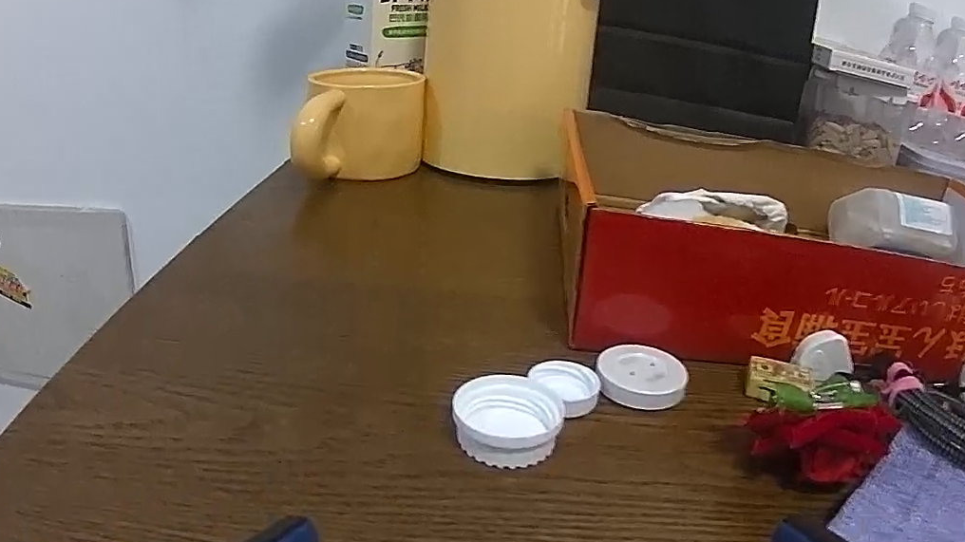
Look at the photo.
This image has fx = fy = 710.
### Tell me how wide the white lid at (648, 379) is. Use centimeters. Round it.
Around 4 centimeters, I'd say.

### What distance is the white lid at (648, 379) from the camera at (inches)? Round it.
Maybe 12 inches.

